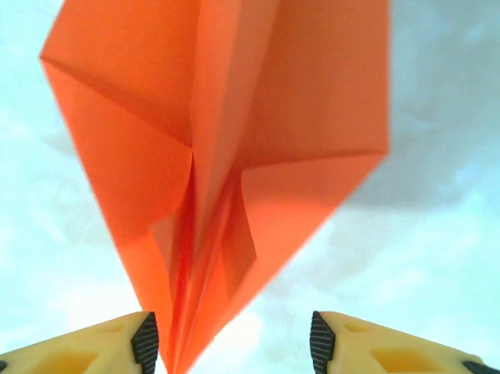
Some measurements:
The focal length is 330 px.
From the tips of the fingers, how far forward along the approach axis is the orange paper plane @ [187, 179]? ~35 mm
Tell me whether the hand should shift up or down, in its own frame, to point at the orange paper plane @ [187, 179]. up
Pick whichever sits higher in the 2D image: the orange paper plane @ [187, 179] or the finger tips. the orange paper plane @ [187, 179]
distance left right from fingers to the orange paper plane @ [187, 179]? left 16 mm
